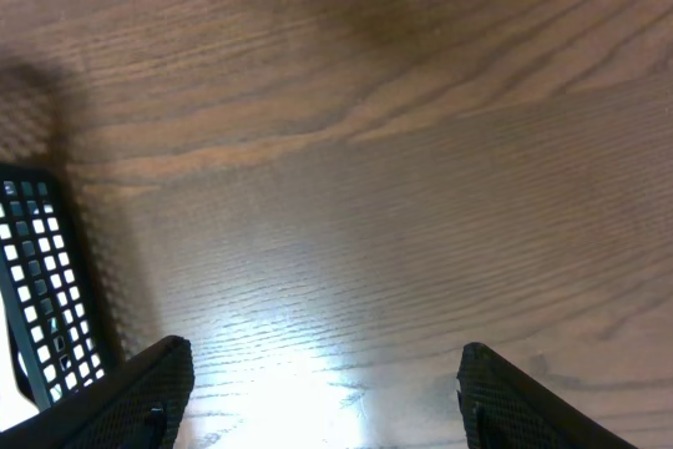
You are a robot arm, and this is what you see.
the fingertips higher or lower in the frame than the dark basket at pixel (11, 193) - Lower.
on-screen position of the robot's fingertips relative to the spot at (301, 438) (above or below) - Above.
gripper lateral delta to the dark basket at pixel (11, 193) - Left 0.185 m.
